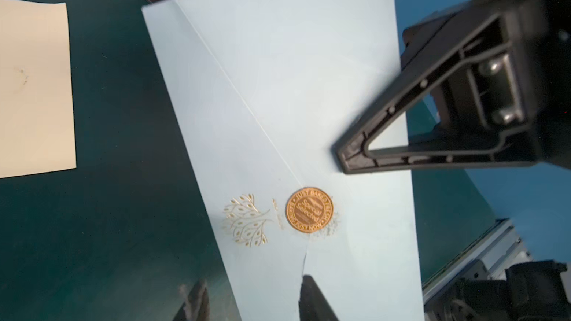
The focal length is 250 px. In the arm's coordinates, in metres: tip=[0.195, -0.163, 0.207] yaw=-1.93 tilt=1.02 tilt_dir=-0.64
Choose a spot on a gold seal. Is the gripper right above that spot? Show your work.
Gold seal: at (309, 207)
Where the gripper would land: (176, 282)
Offset right in the picture ~ 0.036 m
Offset up in the picture ~ 0.033 m
Picture right, in the arm's axes = (cos(yaw), sin(yaw)) = (cos(-1.93), sin(-1.93)) = (-0.352, -0.936)
Picture up, in the arm's axes = (-sin(yaw), cos(yaw)) = (0.936, -0.352)
Move = offset right * picture right + offset up * picture up = 0.036 * (-0.352, -0.936) + 0.033 * (0.936, -0.352) = (0.018, -0.045) m
New position = tip + move = (0.195, -0.163) + (0.018, -0.045) = (0.213, -0.208) m
Distance to move = sqrt(0.018**2 + (-0.045)**2) = 0.048 m
Lined up (within 0.02 m)? 0.048 >= 0.02, so no
